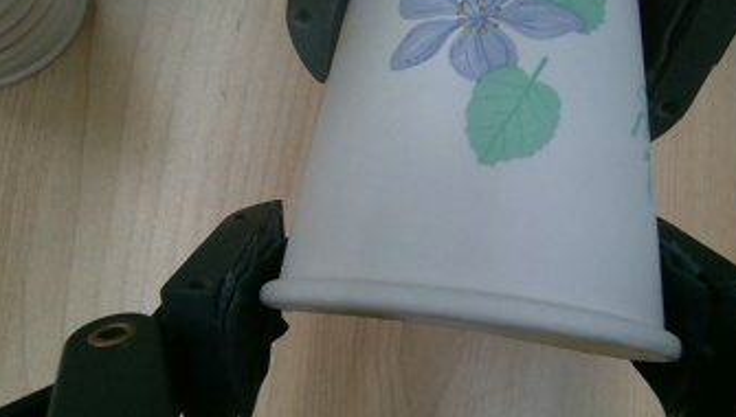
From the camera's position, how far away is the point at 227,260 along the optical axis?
7.1 cm

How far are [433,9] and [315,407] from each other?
0.430ft

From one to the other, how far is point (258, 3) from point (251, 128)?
0.150 ft

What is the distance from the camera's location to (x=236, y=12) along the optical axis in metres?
0.170

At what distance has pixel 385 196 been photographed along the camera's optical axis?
2.04 inches

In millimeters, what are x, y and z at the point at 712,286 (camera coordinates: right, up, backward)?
(46, -10, -61)

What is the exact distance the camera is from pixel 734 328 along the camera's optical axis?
2.34 inches

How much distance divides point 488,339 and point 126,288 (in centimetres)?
12.0

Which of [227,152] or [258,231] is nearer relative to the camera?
[258,231]

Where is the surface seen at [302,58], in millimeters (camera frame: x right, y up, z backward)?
(-11, 26, -85)

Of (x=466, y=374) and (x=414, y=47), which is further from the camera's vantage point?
(x=466, y=374)

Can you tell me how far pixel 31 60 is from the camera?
0.505 feet

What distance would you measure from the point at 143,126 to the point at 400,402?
0.125 meters

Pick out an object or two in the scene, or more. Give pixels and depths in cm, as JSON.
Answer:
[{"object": "cup", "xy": [475, 174], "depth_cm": 4.9}]

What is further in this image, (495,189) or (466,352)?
(466,352)

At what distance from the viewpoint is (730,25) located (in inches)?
2.97

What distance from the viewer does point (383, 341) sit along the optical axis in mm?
158

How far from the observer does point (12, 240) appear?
15.0cm
